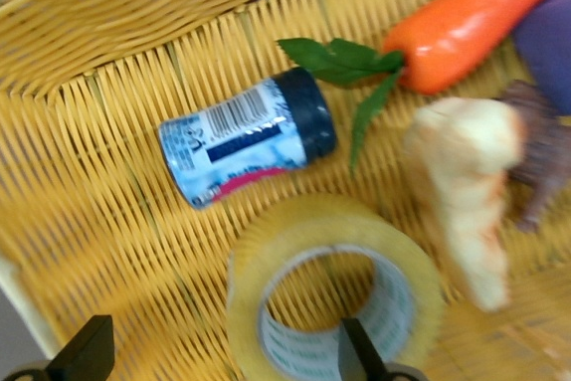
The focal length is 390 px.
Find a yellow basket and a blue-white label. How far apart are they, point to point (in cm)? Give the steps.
Yellow basket: at (88, 45), depth ≈ 18.4 cm
Blue-white label: at (243, 140), depth ≈ 17.5 cm
Offset across the image ≈ 8.9 cm
Depth offset = 18.4 - 17.5 = 0.9 cm
Distance = sqrt(offset across the image^2 + depth offset^2) = sqrt(8.9^2 + 0.9^2) = 8.9 cm
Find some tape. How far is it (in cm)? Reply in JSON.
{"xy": [288, 363], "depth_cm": 21.1}
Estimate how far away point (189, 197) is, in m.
0.181
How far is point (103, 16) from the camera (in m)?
0.172
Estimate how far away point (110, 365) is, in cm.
14.8
